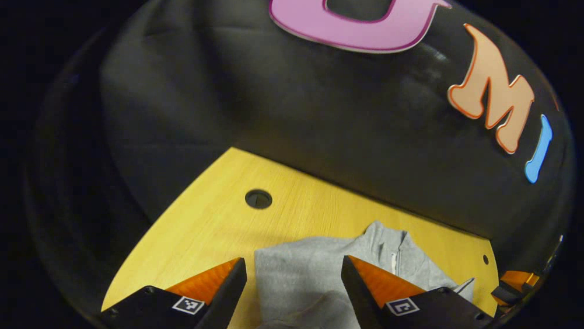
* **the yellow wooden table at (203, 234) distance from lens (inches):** 10
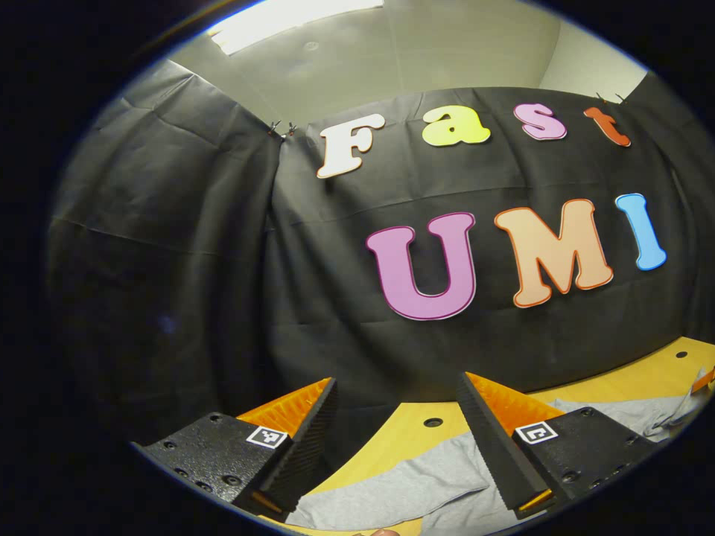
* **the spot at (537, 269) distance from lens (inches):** 20
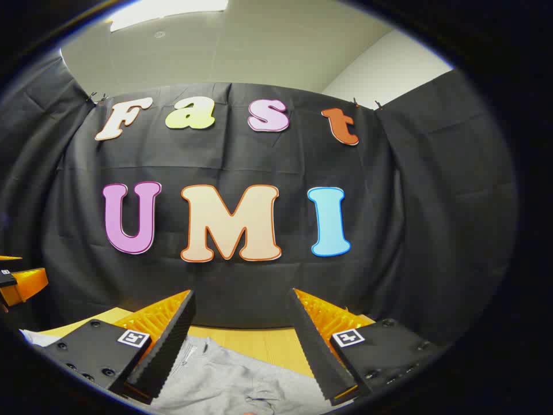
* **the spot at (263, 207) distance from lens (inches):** 28
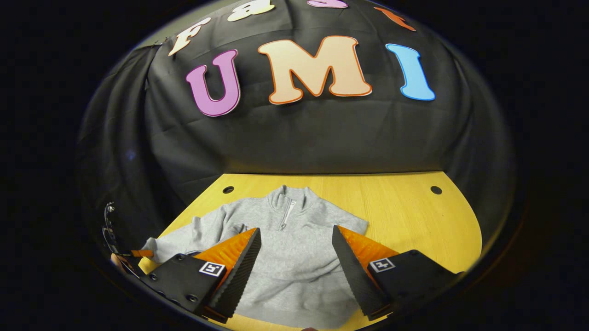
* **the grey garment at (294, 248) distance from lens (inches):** 11
